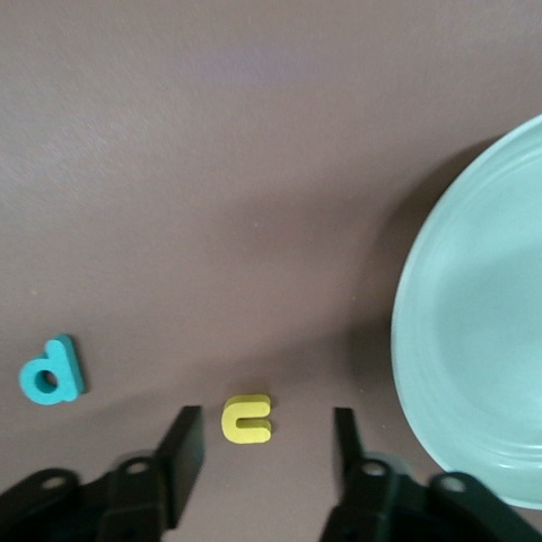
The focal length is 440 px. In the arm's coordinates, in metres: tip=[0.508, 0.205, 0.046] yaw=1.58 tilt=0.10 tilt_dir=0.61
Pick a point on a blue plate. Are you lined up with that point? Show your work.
Blue plate: at (525, 328)
Going straight down, the gripper lands at: (269, 370)
Error right in the image ≈ 0.128 m
Error up in the image ≈ 0.020 m
Image right, in the arm's axes = (cos(yaw), sin(yaw)) = (cos(1.58), sin(1.58)) = (-0.009, 1.000)
Image up, in the arm's axes = (-sin(yaw), cos(yaw)) = (-1.000, -0.009)
Move = error right * image right + error up * image up = 0.128 * (-0.009, 1.000) + 0.020 * (-1.000, -0.009) = (-0.021, 0.128) m
New position = tip + move = (0.508, 0.205) + (-0.021, 0.128) = (0.487, 0.333) m
Length of the move = sqrt((-0.021)^2 + 0.128^2) = 0.130 m
Lined up (within 0.02 m)? 0.130 >= 0.02, so no
